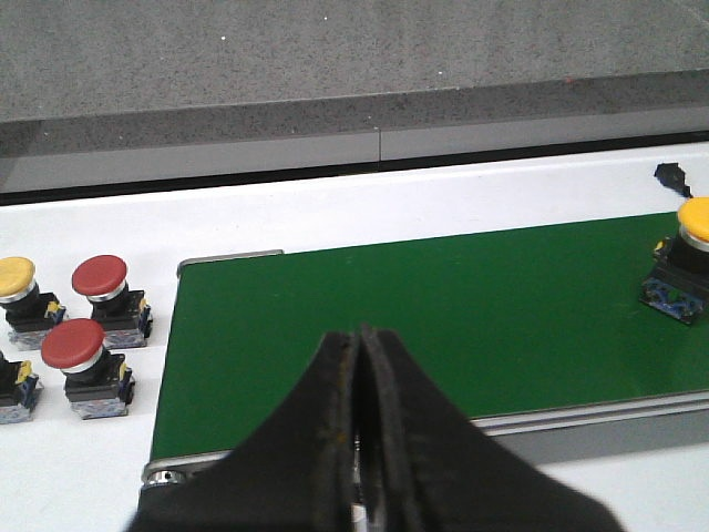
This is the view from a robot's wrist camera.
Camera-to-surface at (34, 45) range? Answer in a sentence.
It's 63.0 cm away.
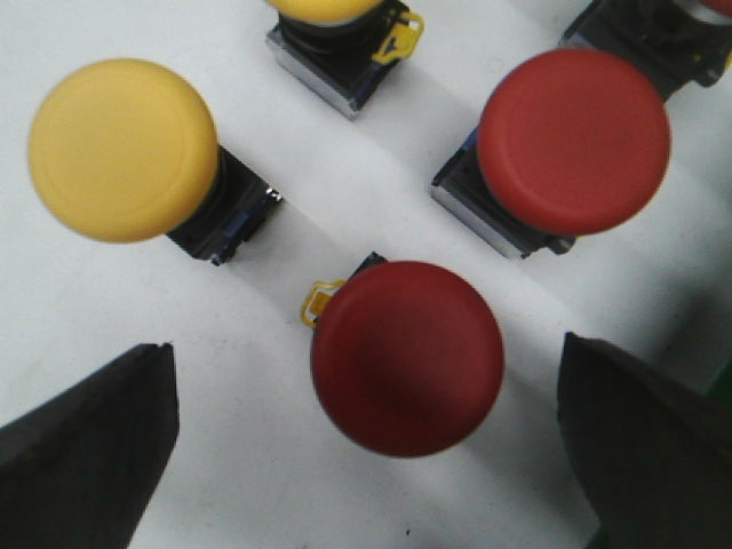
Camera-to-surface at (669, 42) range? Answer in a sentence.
It's 14.8 cm away.
